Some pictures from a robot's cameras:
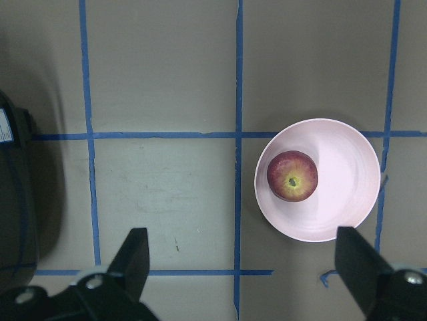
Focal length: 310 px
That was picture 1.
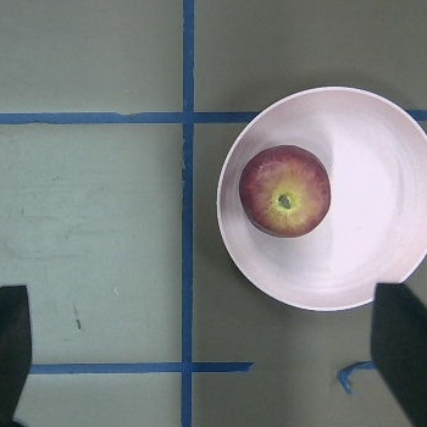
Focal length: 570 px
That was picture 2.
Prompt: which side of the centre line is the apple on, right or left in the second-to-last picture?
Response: Right

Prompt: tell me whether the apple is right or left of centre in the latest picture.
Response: Right

